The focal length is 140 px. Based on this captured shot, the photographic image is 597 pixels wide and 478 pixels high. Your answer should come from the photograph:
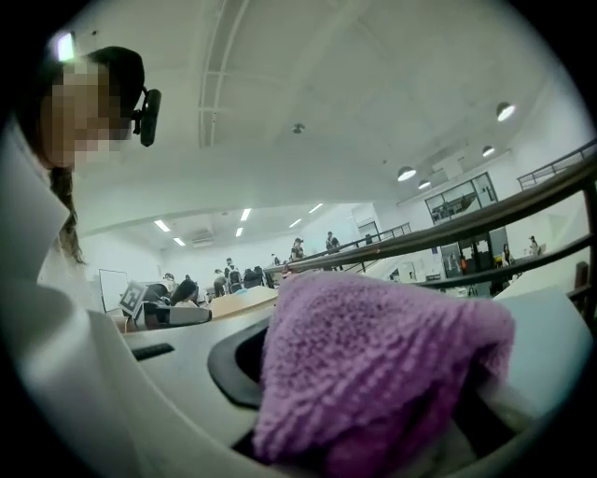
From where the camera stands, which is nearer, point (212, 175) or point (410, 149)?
point (212, 175)

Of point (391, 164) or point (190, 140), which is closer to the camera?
point (190, 140)

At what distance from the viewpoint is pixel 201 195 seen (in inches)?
78.06

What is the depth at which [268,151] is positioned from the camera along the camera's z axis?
102.95 inches

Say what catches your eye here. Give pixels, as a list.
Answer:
- cloth (373,373)

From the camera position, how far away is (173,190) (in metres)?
1.766

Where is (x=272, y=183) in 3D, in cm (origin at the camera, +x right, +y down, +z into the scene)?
(-50.4, -101.2, 263.7)

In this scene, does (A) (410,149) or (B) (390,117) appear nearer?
(B) (390,117)

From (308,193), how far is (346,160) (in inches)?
65.15

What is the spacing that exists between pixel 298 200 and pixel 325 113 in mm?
1825

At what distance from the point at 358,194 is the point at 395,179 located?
6.936 ft

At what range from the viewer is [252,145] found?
8.092 ft

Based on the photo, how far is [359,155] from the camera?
3.363 meters

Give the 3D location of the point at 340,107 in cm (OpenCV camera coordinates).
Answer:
(78.5, -242.3, 208.2)

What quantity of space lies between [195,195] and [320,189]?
2566mm

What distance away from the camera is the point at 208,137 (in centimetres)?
193.0

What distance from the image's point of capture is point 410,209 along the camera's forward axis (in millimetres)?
5383

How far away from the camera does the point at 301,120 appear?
90.56 inches
